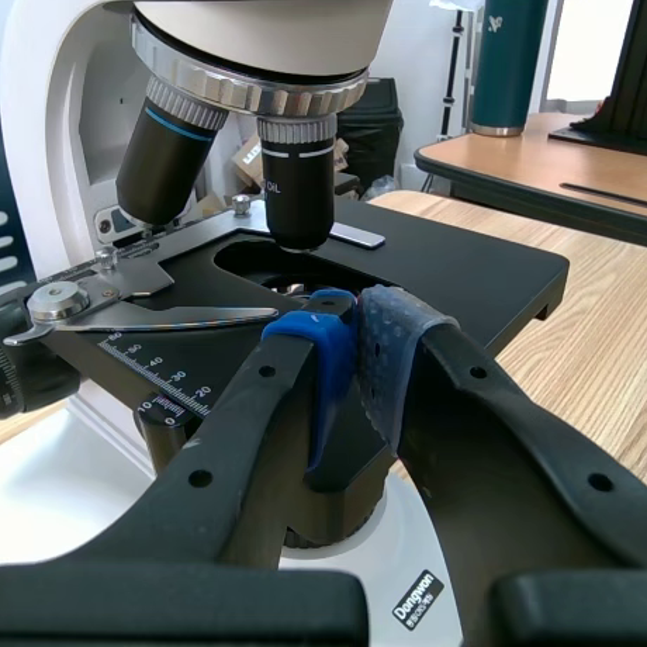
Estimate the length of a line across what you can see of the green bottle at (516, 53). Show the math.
Physical size ≈ 9.9 cm
Edges: (479, 48), (538, 57)
Size in pixels = sqrt((538 - 479)^2 + (57 - 48)^2) = 60 px
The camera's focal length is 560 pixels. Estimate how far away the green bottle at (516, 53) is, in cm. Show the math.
Distance from the camera = focal length * physical size / size in pixels = 560 * 9.9 / 60 = 92.4 cm
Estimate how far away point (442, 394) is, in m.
0.095
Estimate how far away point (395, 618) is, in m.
0.209
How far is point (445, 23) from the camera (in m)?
2.212
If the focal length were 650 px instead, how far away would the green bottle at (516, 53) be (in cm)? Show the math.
Distance from the camera = focal length * physical size / size in pixels = 650 * 9.9 / 60 = 107.2 cm
